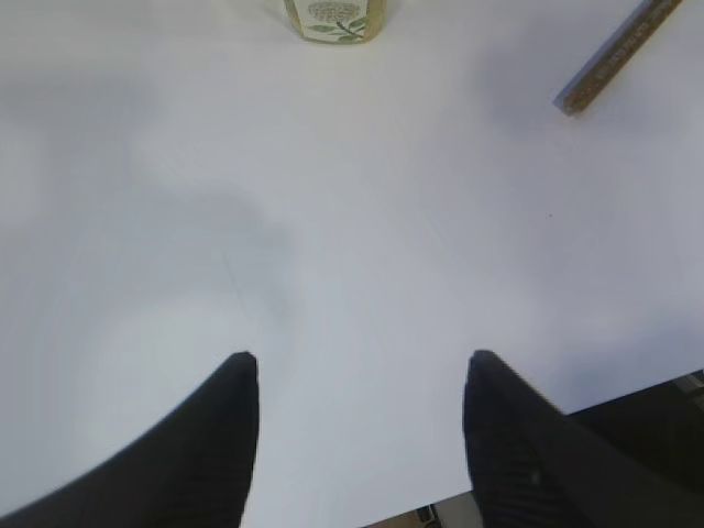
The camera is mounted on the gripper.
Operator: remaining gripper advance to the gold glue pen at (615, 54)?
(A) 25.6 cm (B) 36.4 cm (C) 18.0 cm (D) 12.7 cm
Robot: (A) 25.6 cm
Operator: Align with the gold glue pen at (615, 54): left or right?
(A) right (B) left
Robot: (A) right
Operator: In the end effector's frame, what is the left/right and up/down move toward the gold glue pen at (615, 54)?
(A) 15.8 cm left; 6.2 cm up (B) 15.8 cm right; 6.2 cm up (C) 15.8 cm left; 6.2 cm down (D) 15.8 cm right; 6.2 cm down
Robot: (B) 15.8 cm right; 6.2 cm up
